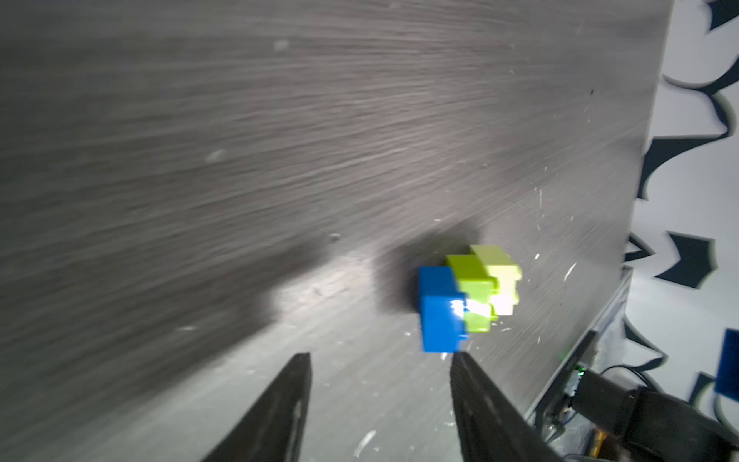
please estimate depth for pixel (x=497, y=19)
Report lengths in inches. 6
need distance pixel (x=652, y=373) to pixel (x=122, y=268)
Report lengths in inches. 36
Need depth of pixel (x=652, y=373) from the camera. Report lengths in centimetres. 58
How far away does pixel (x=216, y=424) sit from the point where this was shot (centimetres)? 10
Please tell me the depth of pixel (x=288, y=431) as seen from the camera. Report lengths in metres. 0.08
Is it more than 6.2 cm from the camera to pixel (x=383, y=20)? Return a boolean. True
